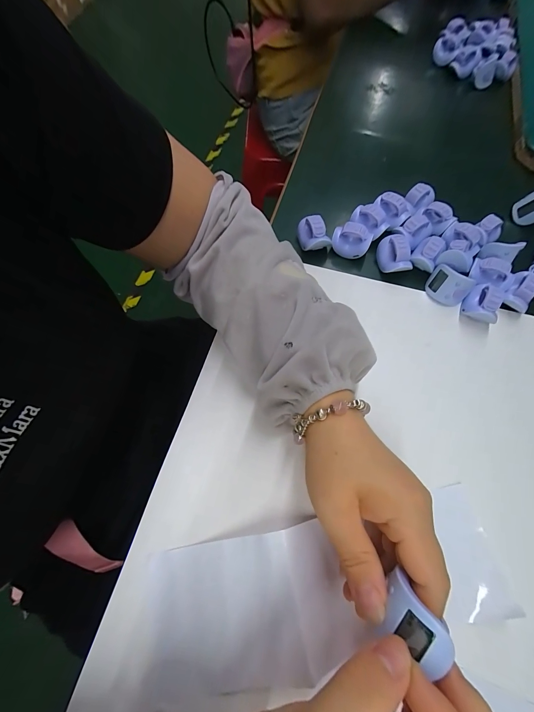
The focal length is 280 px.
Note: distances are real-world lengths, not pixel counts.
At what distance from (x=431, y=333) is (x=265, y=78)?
751 millimetres

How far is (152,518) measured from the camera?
0.218m

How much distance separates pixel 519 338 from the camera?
288 millimetres

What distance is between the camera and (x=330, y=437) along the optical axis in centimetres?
17.6

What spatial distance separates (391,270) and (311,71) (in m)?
0.574

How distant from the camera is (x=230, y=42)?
2.434ft

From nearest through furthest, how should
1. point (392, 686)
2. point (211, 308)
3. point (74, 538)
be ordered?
point (392, 686) → point (211, 308) → point (74, 538)

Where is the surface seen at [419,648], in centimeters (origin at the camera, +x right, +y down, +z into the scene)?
(7.0, 13.4, 11.7)

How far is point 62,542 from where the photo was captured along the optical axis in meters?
0.279

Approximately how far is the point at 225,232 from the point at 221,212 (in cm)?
1.6

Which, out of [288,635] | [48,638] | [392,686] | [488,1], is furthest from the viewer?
[48,638]

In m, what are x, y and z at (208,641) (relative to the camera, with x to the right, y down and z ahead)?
(-0.039, 0.194, 0.179)

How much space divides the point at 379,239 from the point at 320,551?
0.996 ft

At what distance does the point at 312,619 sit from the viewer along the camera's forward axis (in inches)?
6.75

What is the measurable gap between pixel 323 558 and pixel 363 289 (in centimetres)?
26.2

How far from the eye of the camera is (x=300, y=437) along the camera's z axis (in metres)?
0.192

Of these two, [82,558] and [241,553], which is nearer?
[241,553]

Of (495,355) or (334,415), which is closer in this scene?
(334,415)

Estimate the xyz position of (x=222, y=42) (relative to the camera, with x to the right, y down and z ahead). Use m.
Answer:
(-0.106, -0.761, 0.740)

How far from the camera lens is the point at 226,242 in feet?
0.748

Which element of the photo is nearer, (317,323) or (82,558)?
(317,323)

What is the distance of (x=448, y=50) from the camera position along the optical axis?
17.87 inches

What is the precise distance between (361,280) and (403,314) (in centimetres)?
6.2
